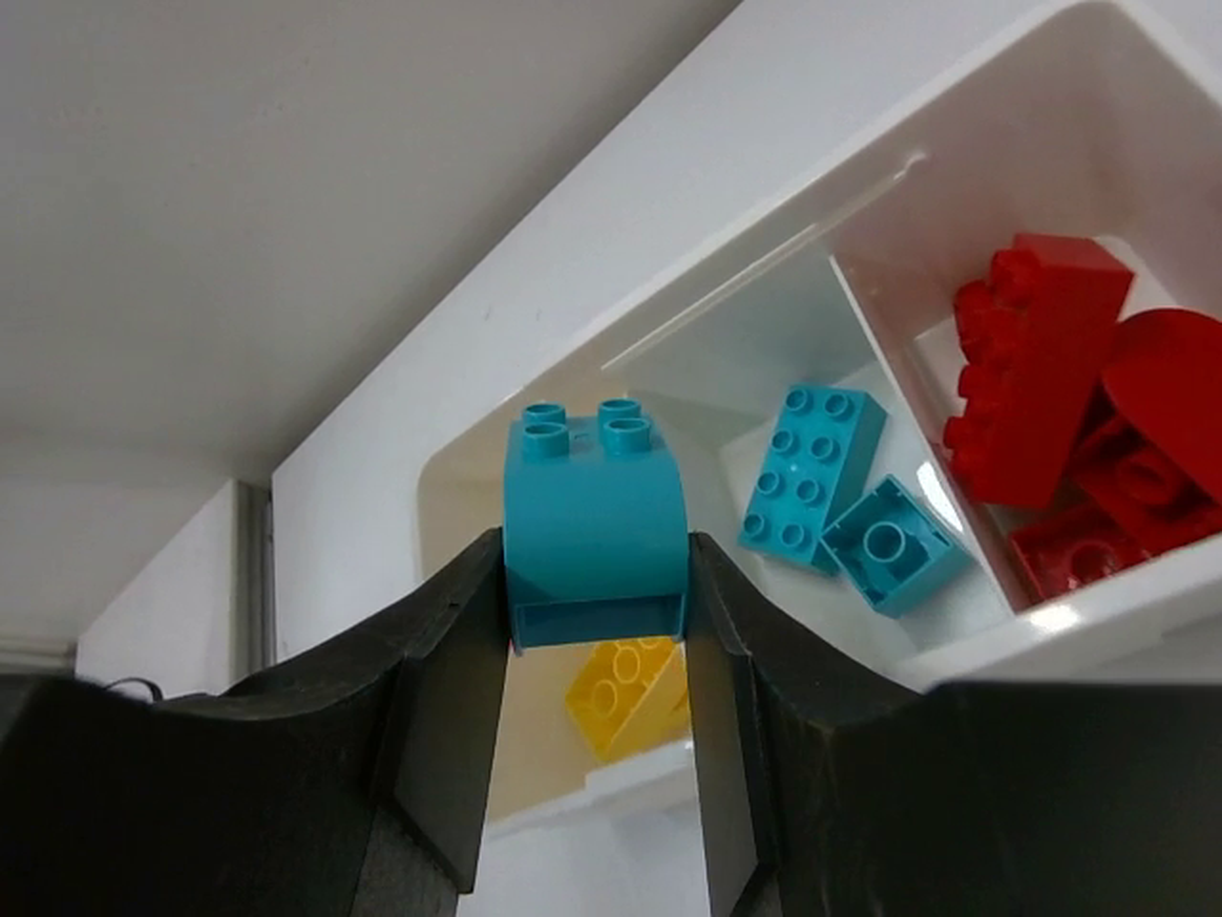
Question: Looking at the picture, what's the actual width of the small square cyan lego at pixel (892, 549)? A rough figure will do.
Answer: About 3 cm, judging by the image.

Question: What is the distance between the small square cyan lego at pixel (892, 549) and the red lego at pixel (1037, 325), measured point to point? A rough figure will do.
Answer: I'd say 9 cm.

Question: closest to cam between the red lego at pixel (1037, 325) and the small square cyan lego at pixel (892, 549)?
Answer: The red lego, it seems.

